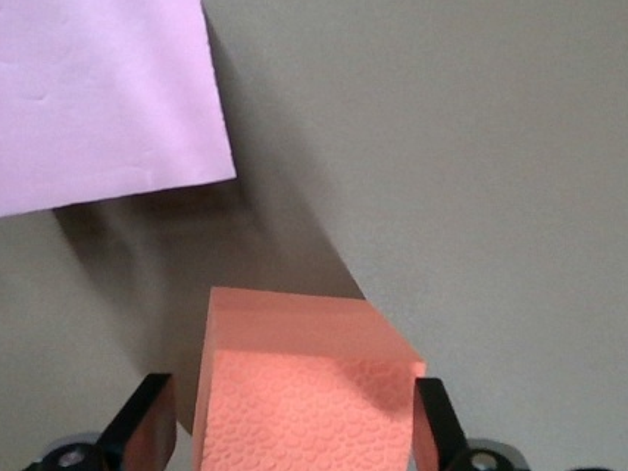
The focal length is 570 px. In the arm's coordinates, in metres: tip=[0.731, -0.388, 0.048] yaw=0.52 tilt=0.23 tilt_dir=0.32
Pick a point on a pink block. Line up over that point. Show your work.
Pink block: at (75, 72)
Where the gripper would land: (293, 419)
Offset right in the image ≈ -0.050 m
Offset up in the image ≈ 0.098 m
Image right, in the arm's axes = (cos(yaw), sin(yaw)) = (cos(0.52), sin(0.52)) = (0.868, 0.497)
Image up, in the arm's axes = (-sin(yaw), cos(yaw)) = (-0.497, 0.868)
Move = offset right * image right + offset up * image up = -0.050 * (0.868, 0.497) + 0.098 * (-0.497, 0.868) = (-0.092, 0.060) m
New position = tip + move = (0.731, -0.388) + (-0.092, 0.060) = (0.639, -0.328) m
Distance to move = sqrt((-0.092)^2 + 0.060^2) = 0.110 m
Lined up before moving (within 0.02 m)? 0.110 >= 0.02, so no
